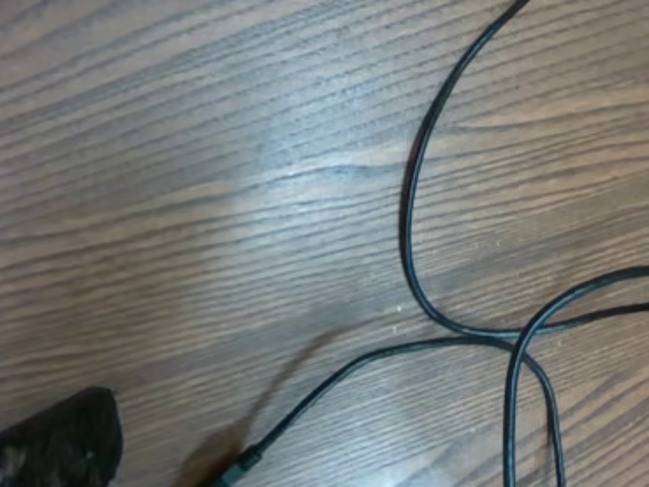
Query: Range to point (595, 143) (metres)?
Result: 0.310 metres.
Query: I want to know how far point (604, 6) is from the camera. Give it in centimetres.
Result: 30.6 centimetres.
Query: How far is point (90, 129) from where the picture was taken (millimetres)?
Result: 272 millimetres.
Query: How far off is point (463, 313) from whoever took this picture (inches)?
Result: 12.0 inches.
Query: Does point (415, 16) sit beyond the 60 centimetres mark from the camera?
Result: No.
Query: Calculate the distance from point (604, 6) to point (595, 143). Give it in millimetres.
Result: 80 millimetres.
